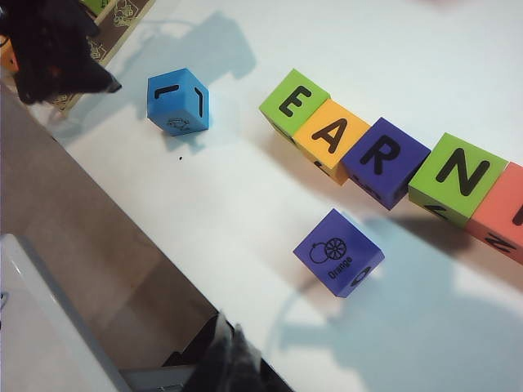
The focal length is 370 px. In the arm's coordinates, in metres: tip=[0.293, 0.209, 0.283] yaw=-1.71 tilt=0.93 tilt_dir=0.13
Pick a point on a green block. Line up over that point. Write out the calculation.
Green block: at (297, 97)
Spot straight below the gripper: (359, 329)
Error right in the picture ~ -0.039 m
Error up in the picture ~ 0.209 m
Picture right, in the arm's axes = (cos(yaw), sin(yaw)) = (cos(-1.71), sin(-1.71)) = (-0.139, -0.990)
Picture up, in the arm's axes = (-sin(yaw), cos(yaw)) = (0.990, -0.139)
Move = error right * picture right + error up * picture up = -0.039 * (-0.139, -0.990) + 0.209 * (0.990, -0.139) = (0.212, 0.010) m
Target = tip + move = (0.293, 0.209) + (0.212, 0.010) = (0.505, 0.219) m
Distance to move = sqrt(0.212**2 + 0.010**2) = 0.212 m
Lined up before moving (within 0.02 m)? 0.212 >= 0.02, so no
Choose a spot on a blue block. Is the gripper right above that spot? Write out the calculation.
Blue block: at (176, 95)
Spot straight below the gripper: (359, 329)
Error right in the picture ~ -0.178 m
Error up in the picture ~ 0.241 m
Picture right, in the arm's axes = (cos(yaw), sin(yaw)) = (cos(-1.71), sin(-1.71)) = (-0.139, -0.990)
Picture up, in the arm's axes = (-sin(yaw), cos(yaw)) = (0.990, -0.139)
Move = error right * picture right + error up * picture up = -0.178 * (-0.139, -0.990) + 0.241 * (0.990, -0.139) = (0.263, 0.143) m
Target = tip + move = (0.293, 0.209) + (0.263, 0.143) = (0.556, 0.352) m
Distance to move = sqrt(0.263**2 + 0.143**2) = 0.299 m
Lined up (within 0.02 m)? 0.299 >= 0.02, so no
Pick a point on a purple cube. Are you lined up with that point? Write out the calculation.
Purple cube: at (382, 162)
Spot straight below the gripper: (359, 329)
Error right in the picture ~ 0.033 m
Error up in the picture ~ 0.133 m
Picture right, in the arm's axes = (cos(yaw), sin(yaw)) = (cos(-1.71), sin(-1.71)) = (-0.139, -0.990)
Picture up, in the arm's axes = (-sin(yaw), cos(yaw)) = (0.990, -0.139)
Move = error right * picture right + error up * picture up = 0.033 * (-0.139, -0.990) + 0.133 * (0.990, -0.139) = (0.127, -0.051) m
Target = tip + move = (0.293, 0.209) + (0.127, -0.051) = (0.420, 0.158) m
Distance to move = sqrt(0.127**2 + (-0.051)**2) = 0.137 m
Lined up (within 0.02 m)? 0.137 >= 0.02, so no
